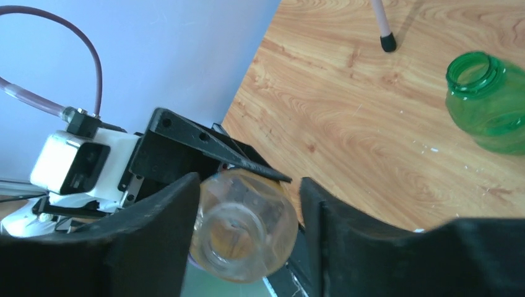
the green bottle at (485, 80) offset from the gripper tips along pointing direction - 64 mm.
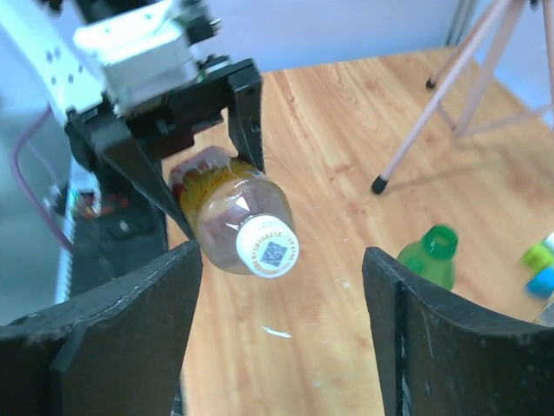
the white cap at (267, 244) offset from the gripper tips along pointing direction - 28 mm.
